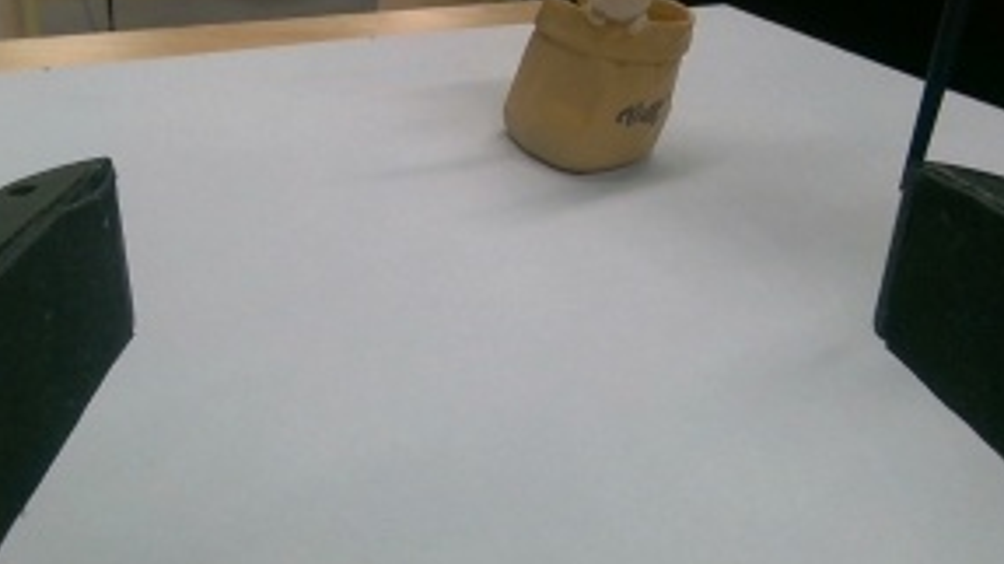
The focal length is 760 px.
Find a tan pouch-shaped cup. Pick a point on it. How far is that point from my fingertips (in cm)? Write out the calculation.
Where the fingertips would meet: at (490, 188), depth ≈ 11.2 cm
Tan pouch-shaped cup: at (596, 75), depth ≈ 35.1 cm
Forward = object depth - fingertip depth = 35.1 - 11.2 = 23.9 cm
Right of the fingertips ≈ 7.0 cm
Down from the fingertips ≈ -4.8 cm
Distance = √(forward² + right² + down²) = √(23.9² + 7.0² + (-4.8)²) = 25.4 cm
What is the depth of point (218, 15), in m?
1.715
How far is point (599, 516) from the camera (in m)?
0.202
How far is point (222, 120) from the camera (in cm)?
37.2
